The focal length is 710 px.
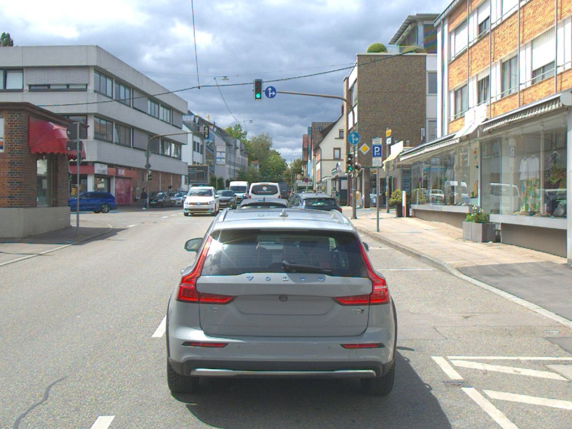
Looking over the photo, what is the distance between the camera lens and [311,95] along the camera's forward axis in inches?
1374

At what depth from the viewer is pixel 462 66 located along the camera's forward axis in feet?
108

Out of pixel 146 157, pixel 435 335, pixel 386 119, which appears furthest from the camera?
pixel 146 157

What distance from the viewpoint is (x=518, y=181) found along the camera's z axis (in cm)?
1968

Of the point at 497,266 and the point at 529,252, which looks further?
the point at 529,252

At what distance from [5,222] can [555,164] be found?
16770 millimetres

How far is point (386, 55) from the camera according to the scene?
5193 cm

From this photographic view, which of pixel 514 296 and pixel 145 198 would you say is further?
pixel 145 198

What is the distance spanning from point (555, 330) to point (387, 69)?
45035 mm

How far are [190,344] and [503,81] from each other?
2476 cm

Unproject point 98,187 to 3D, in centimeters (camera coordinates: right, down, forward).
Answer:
(-1564, -218, 5879)

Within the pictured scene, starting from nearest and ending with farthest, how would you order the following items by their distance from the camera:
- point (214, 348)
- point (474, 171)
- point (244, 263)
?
point (214, 348)
point (244, 263)
point (474, 171)

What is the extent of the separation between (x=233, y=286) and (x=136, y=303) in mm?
6016

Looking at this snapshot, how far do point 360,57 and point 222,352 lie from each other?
48899mm

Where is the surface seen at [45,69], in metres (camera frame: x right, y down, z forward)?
(-19.29, -11.09, 56.42)

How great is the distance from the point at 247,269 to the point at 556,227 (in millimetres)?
12130

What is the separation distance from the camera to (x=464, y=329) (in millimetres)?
8732

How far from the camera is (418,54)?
51.8 meters

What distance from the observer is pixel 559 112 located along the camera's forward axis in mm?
14915

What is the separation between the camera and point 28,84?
5650 cm

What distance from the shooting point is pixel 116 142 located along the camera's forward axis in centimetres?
6681

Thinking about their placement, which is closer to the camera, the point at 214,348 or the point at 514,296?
the point at 214,348

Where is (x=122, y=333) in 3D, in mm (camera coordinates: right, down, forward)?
(-1924, 1338, 8309)
